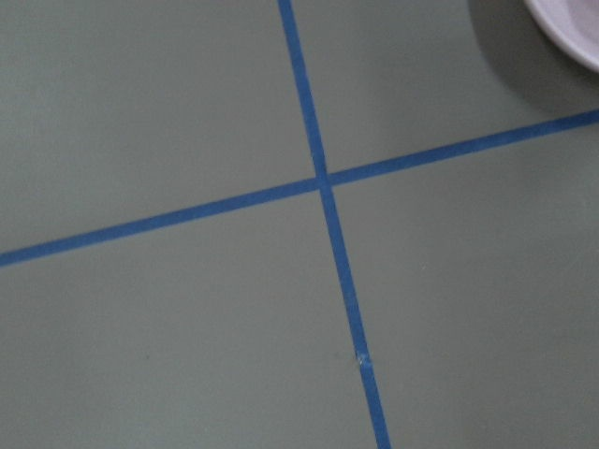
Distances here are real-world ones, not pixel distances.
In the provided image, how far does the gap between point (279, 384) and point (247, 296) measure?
0.235 ft

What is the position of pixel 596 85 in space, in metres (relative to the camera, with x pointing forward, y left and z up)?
(0.328, -0.225, 0.107)

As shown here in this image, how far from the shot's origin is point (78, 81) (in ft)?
1.106

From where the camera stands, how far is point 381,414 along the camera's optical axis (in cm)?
32.9

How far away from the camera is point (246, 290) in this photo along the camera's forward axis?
33.3 centimetres

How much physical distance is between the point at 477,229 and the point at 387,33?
16.5 cm

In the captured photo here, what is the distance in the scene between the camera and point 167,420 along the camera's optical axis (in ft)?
1.091

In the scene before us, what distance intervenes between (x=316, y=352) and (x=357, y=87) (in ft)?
0.670

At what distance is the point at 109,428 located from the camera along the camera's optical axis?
13.13 inches

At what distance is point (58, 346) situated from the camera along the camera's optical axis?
1.100ft

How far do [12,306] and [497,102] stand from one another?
0.404 metres

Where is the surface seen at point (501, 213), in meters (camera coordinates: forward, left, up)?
(0.329, -0.152, 0.010)

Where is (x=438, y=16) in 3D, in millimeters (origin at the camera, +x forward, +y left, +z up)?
(331, -106, 161)

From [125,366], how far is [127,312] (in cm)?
4.1

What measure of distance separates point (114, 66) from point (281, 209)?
17.0 centimetres

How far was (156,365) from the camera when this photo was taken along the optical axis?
1.094 feet

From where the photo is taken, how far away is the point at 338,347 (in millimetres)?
331

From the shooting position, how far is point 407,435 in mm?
329
